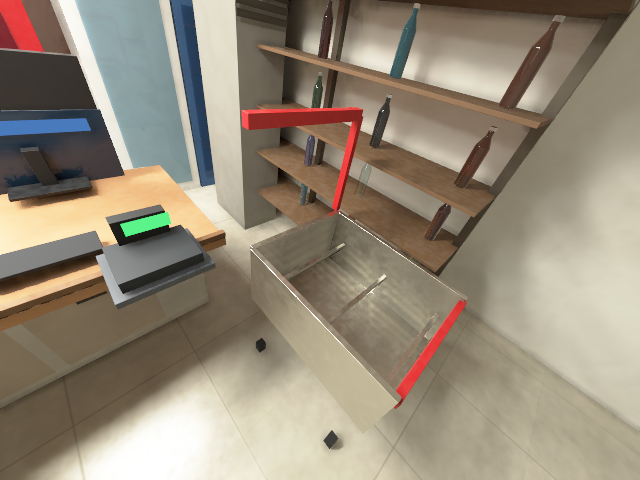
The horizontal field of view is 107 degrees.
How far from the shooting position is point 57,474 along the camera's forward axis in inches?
42.60

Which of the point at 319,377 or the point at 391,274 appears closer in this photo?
the point at 319,377

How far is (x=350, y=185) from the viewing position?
191.2 cm

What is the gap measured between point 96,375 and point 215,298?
2.505 ft

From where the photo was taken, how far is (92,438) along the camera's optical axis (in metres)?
1.188

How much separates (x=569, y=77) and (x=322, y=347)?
144.3cm

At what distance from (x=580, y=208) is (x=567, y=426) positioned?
145.7cm

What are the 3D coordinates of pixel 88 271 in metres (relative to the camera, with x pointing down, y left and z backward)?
(0.127, 0.933, -0.960)

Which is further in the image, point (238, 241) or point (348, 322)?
point (238, 241)

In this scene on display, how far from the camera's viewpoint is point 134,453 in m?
1.172

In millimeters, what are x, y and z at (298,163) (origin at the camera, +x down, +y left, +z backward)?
(-665, 187, -2071)

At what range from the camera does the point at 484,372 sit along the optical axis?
70.75 inches

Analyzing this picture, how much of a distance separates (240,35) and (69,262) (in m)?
1.638

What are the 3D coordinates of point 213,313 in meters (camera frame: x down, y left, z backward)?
(0.554, 0.803, -1.795)

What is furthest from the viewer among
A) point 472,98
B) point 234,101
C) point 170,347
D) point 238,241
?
point 238,241

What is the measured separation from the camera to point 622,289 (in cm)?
146.8

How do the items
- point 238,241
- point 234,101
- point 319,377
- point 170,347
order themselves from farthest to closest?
point 238,241
point 234,101
point 170,347
point 319,377

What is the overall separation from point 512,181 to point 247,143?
2042mm

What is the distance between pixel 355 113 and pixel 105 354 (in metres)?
2.004

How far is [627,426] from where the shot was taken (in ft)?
5.475

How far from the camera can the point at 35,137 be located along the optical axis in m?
1.139

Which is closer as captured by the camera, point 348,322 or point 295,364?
point 348,322

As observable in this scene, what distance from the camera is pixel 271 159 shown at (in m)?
2.041
